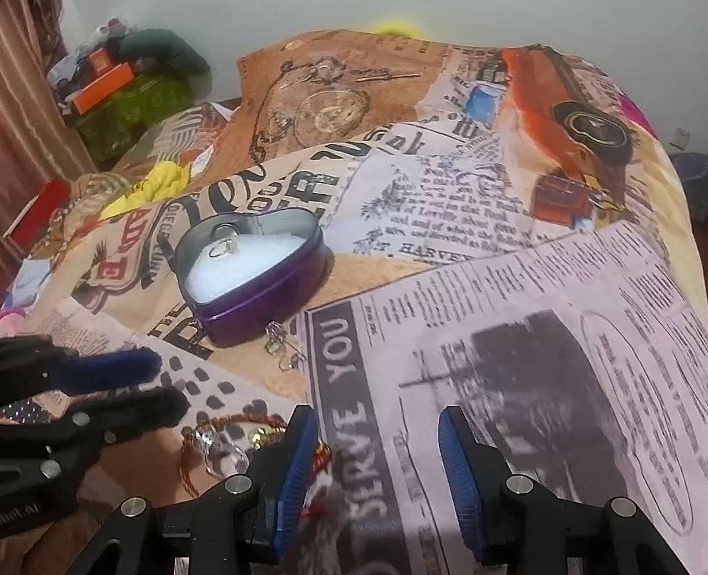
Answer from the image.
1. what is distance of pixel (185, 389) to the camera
176 mm
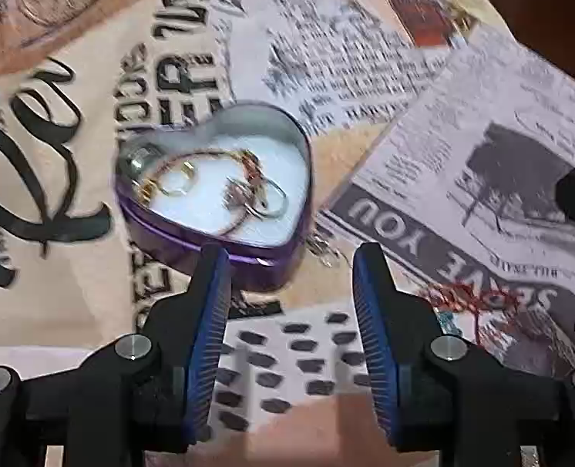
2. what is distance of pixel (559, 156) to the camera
283 mm
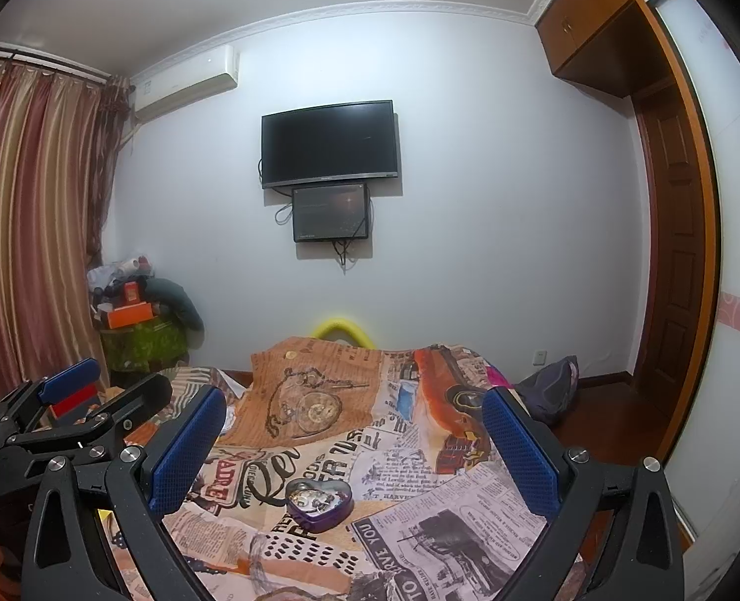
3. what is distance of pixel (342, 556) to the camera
285 mm
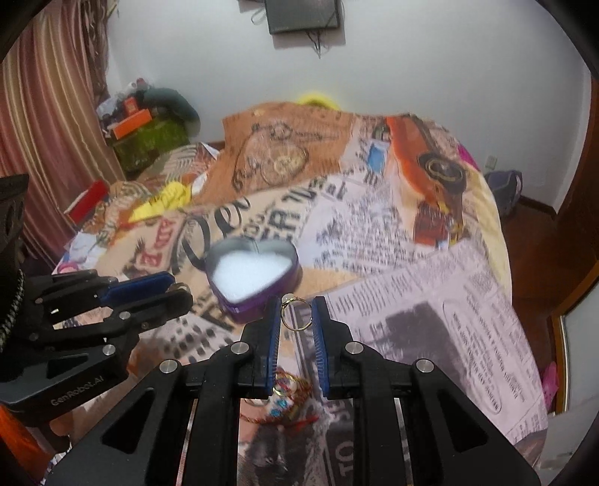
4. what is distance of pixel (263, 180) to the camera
563 mm
